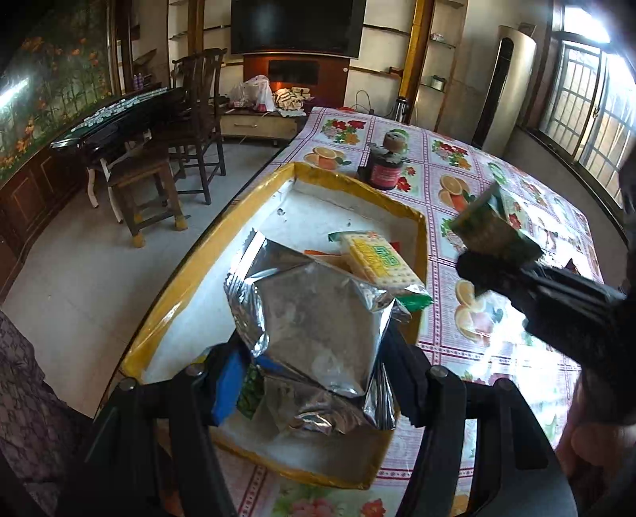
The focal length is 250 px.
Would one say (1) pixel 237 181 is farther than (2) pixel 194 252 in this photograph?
Yes

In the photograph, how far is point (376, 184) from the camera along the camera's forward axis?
0.366 meters

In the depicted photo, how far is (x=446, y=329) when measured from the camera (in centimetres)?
21.9

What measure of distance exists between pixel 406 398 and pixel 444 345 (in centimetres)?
16.9

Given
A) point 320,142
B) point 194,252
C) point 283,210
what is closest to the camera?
point 194,252

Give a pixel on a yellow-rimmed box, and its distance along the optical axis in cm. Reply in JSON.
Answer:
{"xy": [350, 185], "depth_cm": 29.6}

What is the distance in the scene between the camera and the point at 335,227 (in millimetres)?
290

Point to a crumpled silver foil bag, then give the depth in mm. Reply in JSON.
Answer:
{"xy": [318, 314], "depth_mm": 102}

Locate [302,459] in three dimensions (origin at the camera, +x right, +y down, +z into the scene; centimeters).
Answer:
(-1.0, 14.0, 13.3)

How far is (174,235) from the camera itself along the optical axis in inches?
49.92

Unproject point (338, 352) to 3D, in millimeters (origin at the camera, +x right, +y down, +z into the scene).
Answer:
(9, 36, 94)

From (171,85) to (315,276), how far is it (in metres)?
3.042

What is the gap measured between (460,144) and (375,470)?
24.38 inches

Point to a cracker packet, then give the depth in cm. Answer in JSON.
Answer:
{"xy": [378, 263], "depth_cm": 20.4}

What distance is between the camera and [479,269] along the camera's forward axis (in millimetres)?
118

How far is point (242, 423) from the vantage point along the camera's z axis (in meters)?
0.144

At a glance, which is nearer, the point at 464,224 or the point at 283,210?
the point at 464,224

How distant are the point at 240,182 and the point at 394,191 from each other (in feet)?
4.958

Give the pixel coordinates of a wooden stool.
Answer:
(143, 179)

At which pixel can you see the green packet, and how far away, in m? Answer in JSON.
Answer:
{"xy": [497, 223], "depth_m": 0.115}

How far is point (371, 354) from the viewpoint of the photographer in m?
0.094

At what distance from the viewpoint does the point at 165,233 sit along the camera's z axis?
127.1cm
